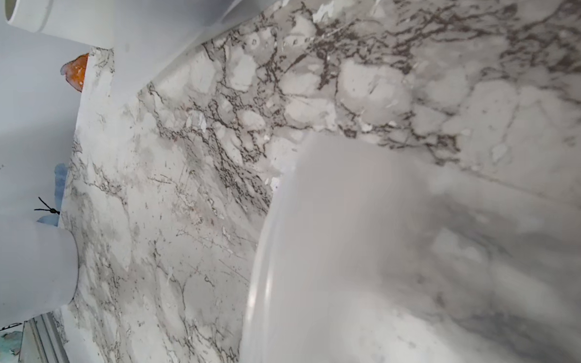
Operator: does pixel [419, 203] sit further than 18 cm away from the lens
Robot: No
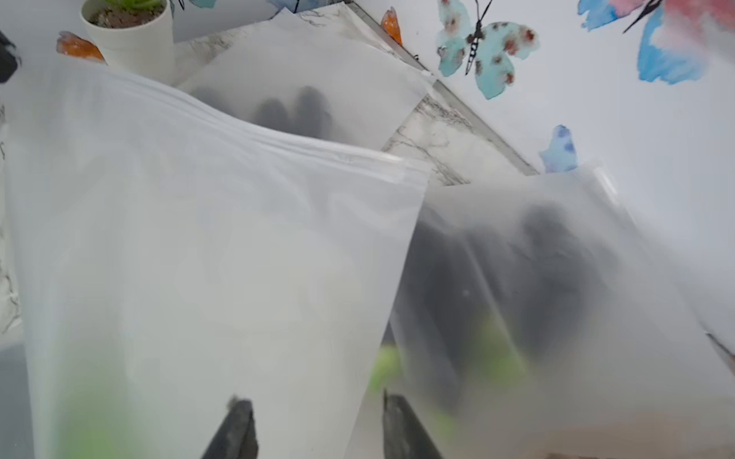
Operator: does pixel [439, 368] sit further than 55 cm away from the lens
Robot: No
